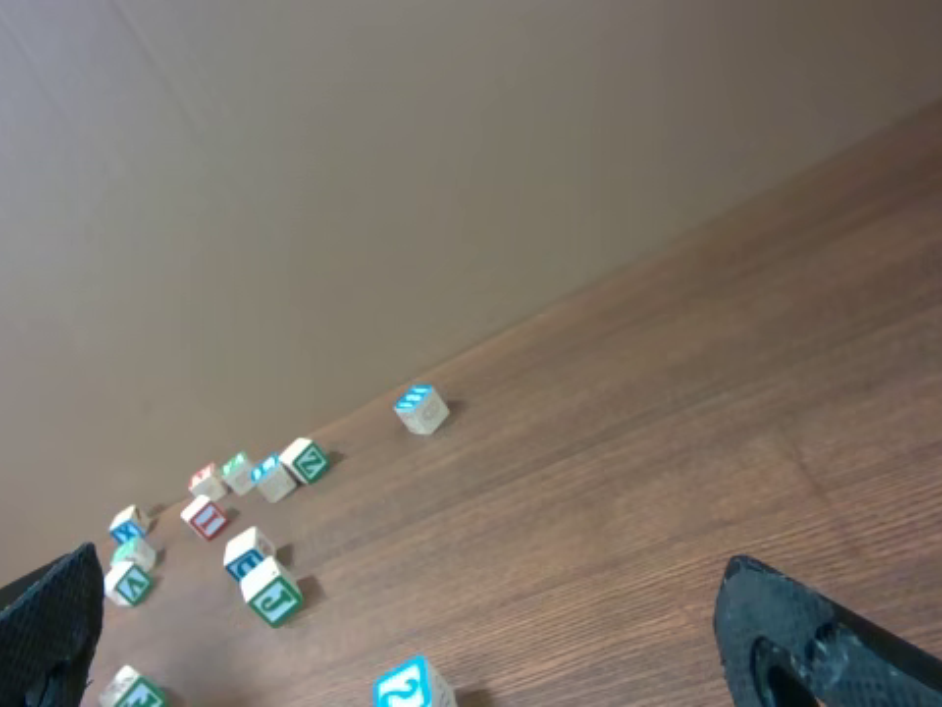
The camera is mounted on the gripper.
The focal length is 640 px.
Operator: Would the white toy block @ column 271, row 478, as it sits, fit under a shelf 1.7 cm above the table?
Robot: No
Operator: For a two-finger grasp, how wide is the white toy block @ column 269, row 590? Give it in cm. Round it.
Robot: 4 cm
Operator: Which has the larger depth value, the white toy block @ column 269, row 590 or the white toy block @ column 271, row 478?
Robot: The white toy block @ column 271, row 478
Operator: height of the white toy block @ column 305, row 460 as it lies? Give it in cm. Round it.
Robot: 3 cm
